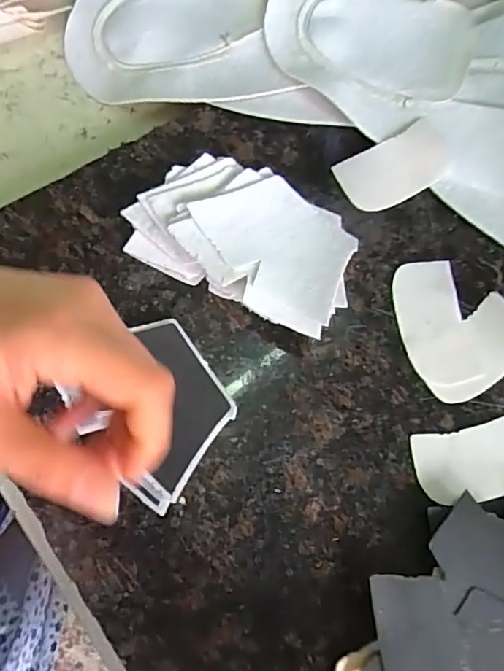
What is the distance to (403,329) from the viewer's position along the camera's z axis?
0.336 metres

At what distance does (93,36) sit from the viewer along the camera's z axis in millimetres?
390

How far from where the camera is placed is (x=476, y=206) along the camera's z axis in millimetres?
367

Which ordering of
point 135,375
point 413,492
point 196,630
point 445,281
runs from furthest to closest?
point 445,281 → point 413,492 → point 196,630 → point 135,375

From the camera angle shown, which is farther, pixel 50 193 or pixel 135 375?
pixel 50 193

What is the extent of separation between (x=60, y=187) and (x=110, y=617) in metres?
0.261

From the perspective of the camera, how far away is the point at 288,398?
0.317m

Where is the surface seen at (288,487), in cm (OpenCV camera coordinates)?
(2.1, 8.9, 30.1)

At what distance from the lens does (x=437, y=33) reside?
38.1cm

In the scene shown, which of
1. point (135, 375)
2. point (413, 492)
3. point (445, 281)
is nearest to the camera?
point (135, 375)

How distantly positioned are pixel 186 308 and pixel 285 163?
13.1 cm

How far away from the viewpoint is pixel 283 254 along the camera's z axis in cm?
31.5

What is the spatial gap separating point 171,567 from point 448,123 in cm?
35.1

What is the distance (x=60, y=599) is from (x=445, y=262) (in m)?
0.369

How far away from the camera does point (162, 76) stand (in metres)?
0.369

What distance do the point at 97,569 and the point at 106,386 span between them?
0.476 feet

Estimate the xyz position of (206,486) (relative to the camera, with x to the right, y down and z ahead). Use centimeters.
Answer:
(-2.6, 8.7, 29.6)

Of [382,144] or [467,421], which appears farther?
[382,144]

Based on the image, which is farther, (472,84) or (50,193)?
(472,84)

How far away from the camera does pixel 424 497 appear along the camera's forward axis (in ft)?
1.006

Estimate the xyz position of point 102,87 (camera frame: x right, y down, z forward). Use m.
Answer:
(-0.112, -0.186, 0.385)

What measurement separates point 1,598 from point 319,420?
25.0 cm

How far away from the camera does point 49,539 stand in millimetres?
279
